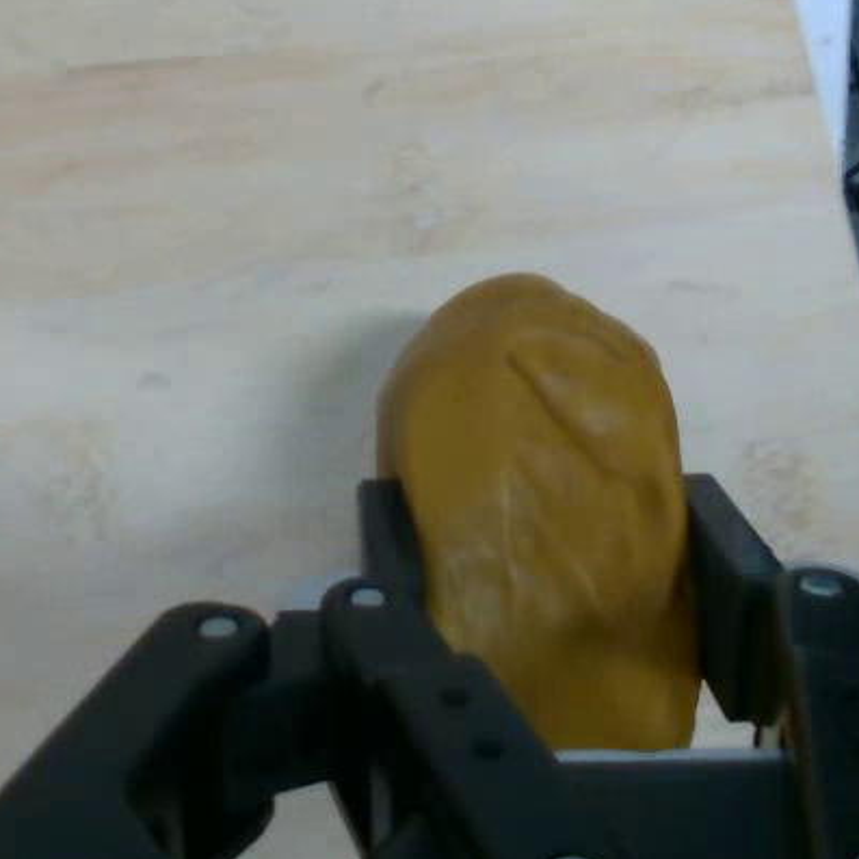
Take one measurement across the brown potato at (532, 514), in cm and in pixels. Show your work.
Physical span ≈ 3.8 cm
Edges: (414, 524), (684, 503)
Span in the image = √((684 - 414)² + (524 - 503)²) = 271 px
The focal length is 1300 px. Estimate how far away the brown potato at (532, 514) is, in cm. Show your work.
Depth = focal length · physical span / span in the image = 1300 · 3.8 / 271 = 18.2 cm
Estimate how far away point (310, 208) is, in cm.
26.8
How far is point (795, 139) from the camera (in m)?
0.283
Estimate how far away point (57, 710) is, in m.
0.240
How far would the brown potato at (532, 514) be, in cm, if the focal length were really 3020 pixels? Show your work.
Depth = focal length · physical span / span in the image = 3020 · 3.8 / 271 = 42.3 cm
